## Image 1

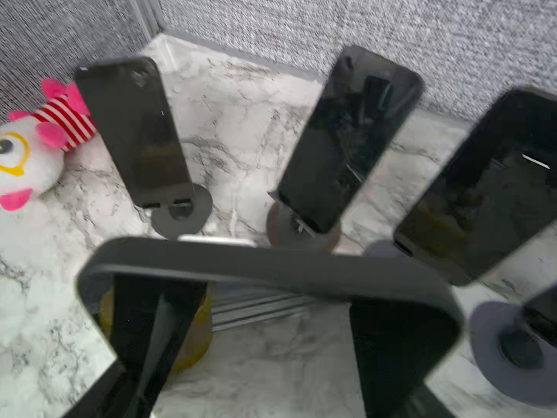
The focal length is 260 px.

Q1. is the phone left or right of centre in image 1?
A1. right

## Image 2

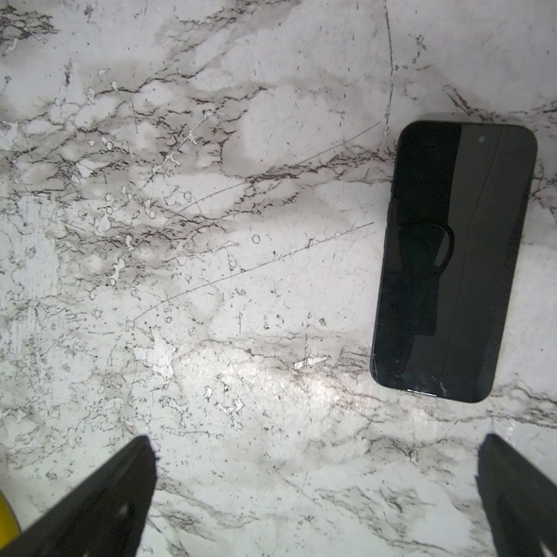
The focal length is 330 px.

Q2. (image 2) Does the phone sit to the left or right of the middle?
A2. right

